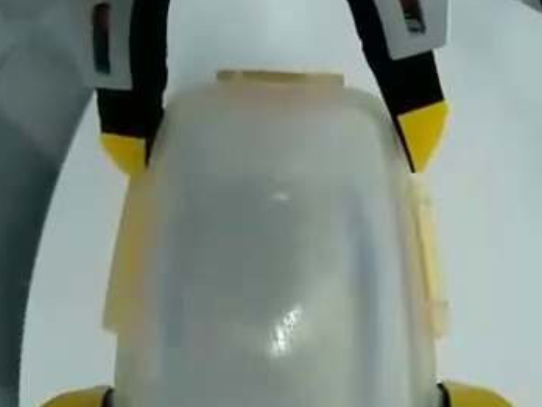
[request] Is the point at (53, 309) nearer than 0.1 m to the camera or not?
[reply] No.
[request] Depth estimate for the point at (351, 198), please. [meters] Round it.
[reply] The camera sees the point at (351, 198) at a depth of 0.16 m.
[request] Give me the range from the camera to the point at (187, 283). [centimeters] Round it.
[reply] The distance from the camera to the point at (187, 283) is 13 cm.
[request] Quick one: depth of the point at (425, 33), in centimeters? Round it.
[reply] The camera is separated from the point at (425, 33) by 9 cm.
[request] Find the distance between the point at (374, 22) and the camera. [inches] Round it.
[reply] The point at (374, 22) sits 4 in from the camera.
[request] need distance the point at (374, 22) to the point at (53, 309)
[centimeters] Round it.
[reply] distance from the point at (374, 22) to the point at (53, 309) is roughly 22 cm
